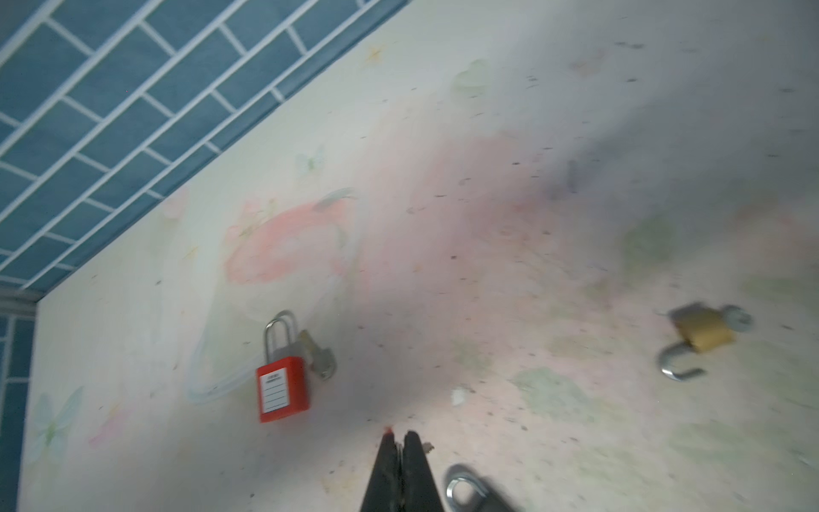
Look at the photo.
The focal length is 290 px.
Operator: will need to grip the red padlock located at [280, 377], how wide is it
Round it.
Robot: 4 cm.
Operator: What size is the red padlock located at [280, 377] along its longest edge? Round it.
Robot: 9 cm.
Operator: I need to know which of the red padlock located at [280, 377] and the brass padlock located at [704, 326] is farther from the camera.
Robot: The red padlock.
